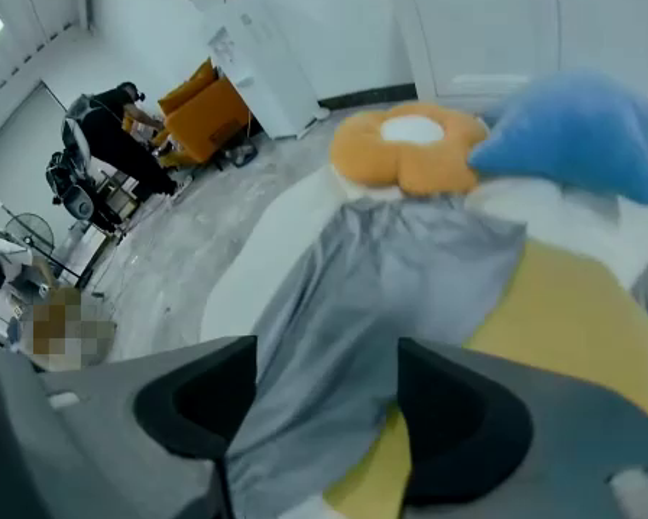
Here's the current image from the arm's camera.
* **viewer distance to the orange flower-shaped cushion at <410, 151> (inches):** 12
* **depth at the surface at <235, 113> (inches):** 51
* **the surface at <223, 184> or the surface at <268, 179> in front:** surface at <268, 179>
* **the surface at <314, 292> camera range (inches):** 11
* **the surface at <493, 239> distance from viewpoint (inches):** 9
